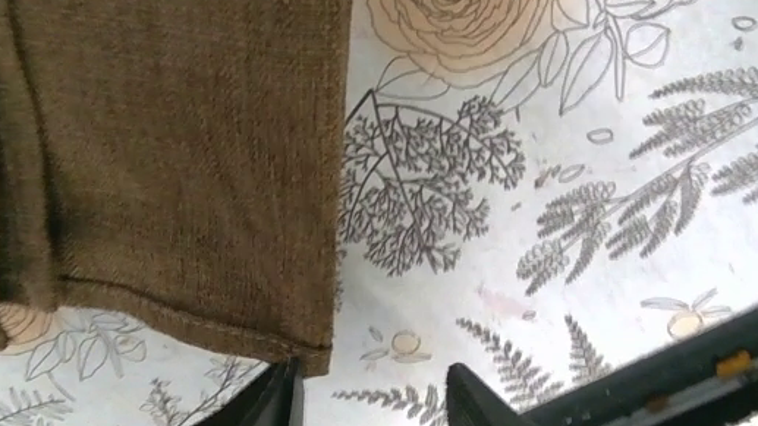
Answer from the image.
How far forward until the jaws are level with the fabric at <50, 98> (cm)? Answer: 3.8 cm forward.
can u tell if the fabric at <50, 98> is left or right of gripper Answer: Confirmed: left.
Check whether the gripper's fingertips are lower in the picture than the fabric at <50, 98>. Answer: Yes.
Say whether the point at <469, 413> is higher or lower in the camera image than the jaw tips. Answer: The point at <469, 413> is lower in the camera image.
